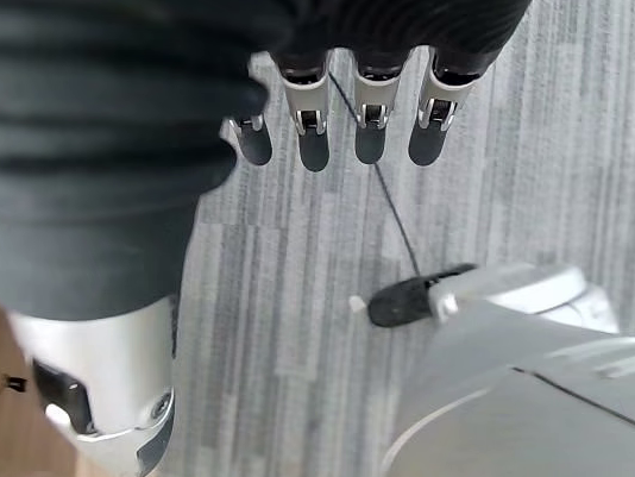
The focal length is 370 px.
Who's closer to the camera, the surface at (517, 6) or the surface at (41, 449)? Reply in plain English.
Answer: Of the surface at (517, 6) and the surface at (41, 449), the one in front from the camera's view is the surface at (517, 6).
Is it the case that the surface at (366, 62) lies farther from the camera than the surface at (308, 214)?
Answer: No
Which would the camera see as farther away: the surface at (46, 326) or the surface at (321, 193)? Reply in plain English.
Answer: Of the surface at (46, 326) and the surface at (321, 193), the more remote from the camera is the surface at (321, 193).
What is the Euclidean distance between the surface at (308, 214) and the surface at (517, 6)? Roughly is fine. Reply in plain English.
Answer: Between the surface at (308, 214) and the surface at (517, 6), the distance is 559mm.
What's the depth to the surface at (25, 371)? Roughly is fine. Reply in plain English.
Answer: Seen from the camera, the surface at (25, 371) lies at a depth of 619mm.
